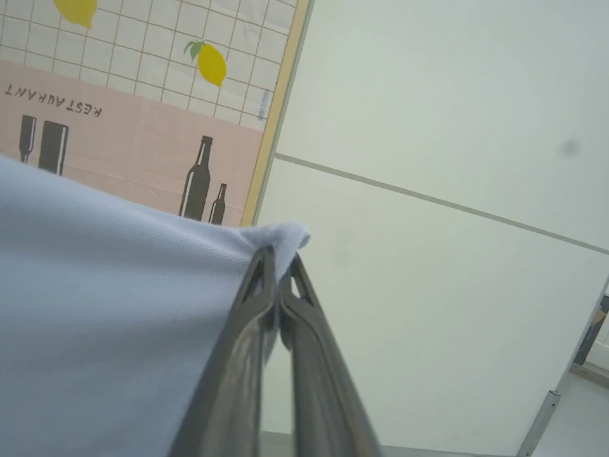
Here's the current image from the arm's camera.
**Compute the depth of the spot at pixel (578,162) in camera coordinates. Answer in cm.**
94.8 cm

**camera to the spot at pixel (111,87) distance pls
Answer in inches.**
21.9 in

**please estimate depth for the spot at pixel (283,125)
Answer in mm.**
726 mm

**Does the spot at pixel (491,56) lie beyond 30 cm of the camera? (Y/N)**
Y

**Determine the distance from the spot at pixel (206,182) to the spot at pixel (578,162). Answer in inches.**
40.2 in

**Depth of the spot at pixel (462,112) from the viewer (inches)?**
33.0 in

